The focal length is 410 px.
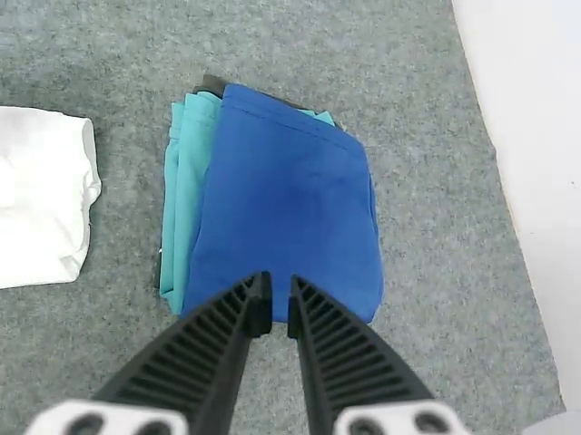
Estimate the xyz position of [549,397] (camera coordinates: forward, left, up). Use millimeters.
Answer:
(439, -269, -193)

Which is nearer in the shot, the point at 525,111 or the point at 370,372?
the point at 370,372

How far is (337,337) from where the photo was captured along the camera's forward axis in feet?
0.331

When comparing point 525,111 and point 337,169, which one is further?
point 525,111

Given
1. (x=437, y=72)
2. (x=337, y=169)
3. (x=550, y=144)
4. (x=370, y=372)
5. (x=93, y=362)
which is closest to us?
(x=370, y=372)

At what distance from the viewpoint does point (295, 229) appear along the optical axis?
313 mm

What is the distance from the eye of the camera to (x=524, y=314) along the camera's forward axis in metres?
0.450

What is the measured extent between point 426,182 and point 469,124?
10.4 centimetres

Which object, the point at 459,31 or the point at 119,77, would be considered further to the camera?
the point at 459,31

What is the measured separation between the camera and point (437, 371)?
0.394 meters

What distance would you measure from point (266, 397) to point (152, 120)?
24.6 centimetres

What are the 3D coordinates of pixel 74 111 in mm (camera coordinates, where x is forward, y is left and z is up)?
(321, 175, 84)

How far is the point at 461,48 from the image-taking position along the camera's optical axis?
503 mm

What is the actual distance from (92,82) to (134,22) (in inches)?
2.71

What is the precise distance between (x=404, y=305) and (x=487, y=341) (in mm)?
106

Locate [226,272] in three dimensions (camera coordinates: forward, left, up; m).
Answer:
(0.298, 0.053, -0.040)

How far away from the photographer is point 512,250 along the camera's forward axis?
0.464 m

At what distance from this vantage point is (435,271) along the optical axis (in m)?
0.419

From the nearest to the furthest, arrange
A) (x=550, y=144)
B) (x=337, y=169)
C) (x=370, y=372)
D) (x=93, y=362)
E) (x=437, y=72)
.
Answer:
(x=370, y=372) < (x=93, y=362) < (x=337, y=169) < (x=550, y=144) < (x=437, y=72)

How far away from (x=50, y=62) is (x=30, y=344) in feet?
0.702

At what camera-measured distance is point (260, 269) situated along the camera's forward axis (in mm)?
303

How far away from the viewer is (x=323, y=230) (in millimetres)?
316

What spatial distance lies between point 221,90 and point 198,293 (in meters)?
0.169
